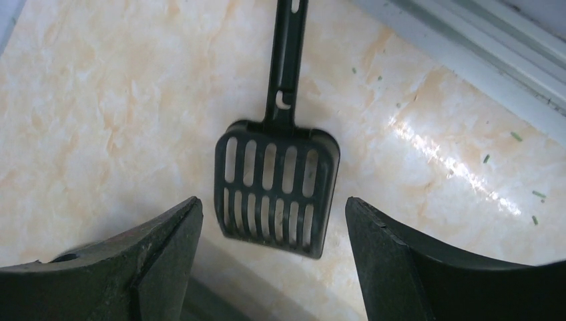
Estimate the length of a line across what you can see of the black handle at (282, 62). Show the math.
Real size ~ 2.1 cm
Edges: (271, 61), (299, 64)
Apparent size = sqrt((299 - 271)**2 + (64 - 61)**2) = 28 px
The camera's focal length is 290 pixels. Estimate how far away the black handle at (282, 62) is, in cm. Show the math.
Distance = focal length * real size / apparent size = 290 * 2.1 / 28 = 21.8 cm
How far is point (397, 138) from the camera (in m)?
0.23
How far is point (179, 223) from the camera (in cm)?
11.4
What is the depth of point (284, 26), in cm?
21.0
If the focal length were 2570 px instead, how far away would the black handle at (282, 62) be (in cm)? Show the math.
Distance = focal length * real size / apparent size = 2570 * 2.1 / 28 = 192.8 cm
